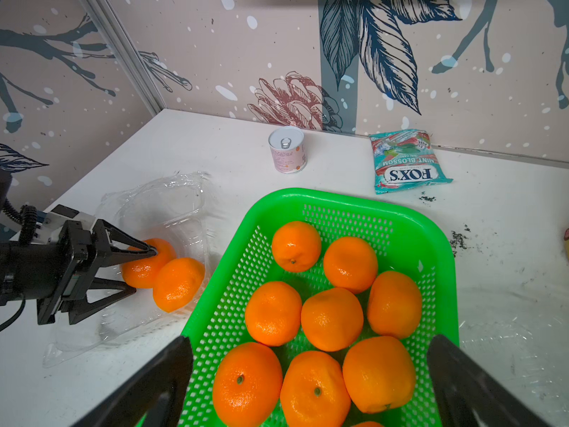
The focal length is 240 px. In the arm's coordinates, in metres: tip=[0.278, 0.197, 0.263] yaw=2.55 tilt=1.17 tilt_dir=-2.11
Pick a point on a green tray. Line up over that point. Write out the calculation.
Green tray: at (409, 243)
Where the gripper would land: (330, 396)
Gap right in the picture ~ 0.114 m
Gap up in the picture ~ 0.157 m
Picture right, in the arm's axes = (cos(yaw), sin(yaw)) = (cos(2.55), sin(2.55)) = (-0.830, 0.558)
Picture up, in the arm's axes = (-sin(yaw), cos(yaw)) = (-0.558, -0.830)
Move = gap right * picture right + gap up * picture up = 0.114 * (-0.830, 0.558) + 0.157 * (-0.558, -0.830) = (-0.182, -0.067) m
Goal = tip + move = (0.278, 0.197) + (-0.182, -0.067) = (0.096, 0.130) m
Length of the move = sqrt((-0.182)**2 + (-0.067)**2) = 0.194 m
Lined up before the move (within 0.02 m)? 0.194 >= 0.02, so no
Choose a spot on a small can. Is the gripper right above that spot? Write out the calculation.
Small can: at (286, 146)
Where the gripper would land: (330, 396)
Gap right in the picture ~ -0.072 m
Gap up in the picture ~ 0.381 m
Picture right, in the arm's axes = (cos(yaw), sin(yaw)) = (cos(2.55), sin(2.55)) = (-0.830, 0.558)
Picture up, in the arm's axes = (-sin(yaw), cos(yaw)) = (-0.558, -0.830)
Move = gap right * picture right + gap up * picture up = -0.072 * (-0.830, 0.558) + 0.381 * (-0.558, -0.830) = (-0.153, -0.356) m
Goal = tip + move = (0.278, 0.197) + (-0.153, -0.356) = (0.125, -0.159) m
Length of the move = sqrt((-0.153)**2 + (-0.356)**2) = 0.387 m
Lined up (within 0.02 m)? 0.387 >= 0.02, so no
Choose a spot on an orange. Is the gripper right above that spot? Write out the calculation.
Orange: at (248, 377)
Where the gripper would land: (330, 396)
Gap right in the picture ~ -0.086 m
Gap up in the picture ~ 0.015 m
Picture right, in the arm's axes = (cos(yaw), sin(yaw)) = (cos(2.55), sin(2.55)) = (-0.830, 0.558)
Picture up, in the arm's axes = (-sin(yaw), cos(yaw)) = (-0.558, -0.830)
Move = gap right * picture right + gap up * picture up = -0.086 * (-0.830, 0.558) + 0.015 * (-0.558, -0.830) = (0.063, -0.060) m
Goal = tip + move = (0.278, 0.197) + (0.063, -0.060) = (0.341, 0.137) m
Length of the move = sqrt(0.063**2 + (-0.060)**2) = 0.087 m
Lined up (within 0.02 m)? 0.087 >= 0.02, so no
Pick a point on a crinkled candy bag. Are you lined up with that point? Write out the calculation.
Crinkled candy bag: at (407, 165)
Where the gripper would land: (330, 396)
Gap right in the picture ~ 0.160 m
Gap up in the picture ~ 0.339 m
Picture right, in the arm's axes = (cos(yaw), sin(yaw)) = (cos(2.55), sin(2.55)) = (-0.830, 0.558)
Picture up, in the arm's axes = (-sin(yaw), cos(yaw)) = (-0.558, -0.830)
Move = gap right * picture right + gap up * picture up = 0.160 * (-0.830, 0.558) + 0.339 * (-0.558, -0.830) = (-0.322, -0.192) m
Goal = tip + move = (0.278, 0.197) + (-0.322, -0.192) = (-0.044, 0.005) m
Length of the move = sqrt((-0.322)**2 + (-0.192)**2) = 0.375 m
Lined up (within 0.02 m)? 0.375 >= 0.02, so no
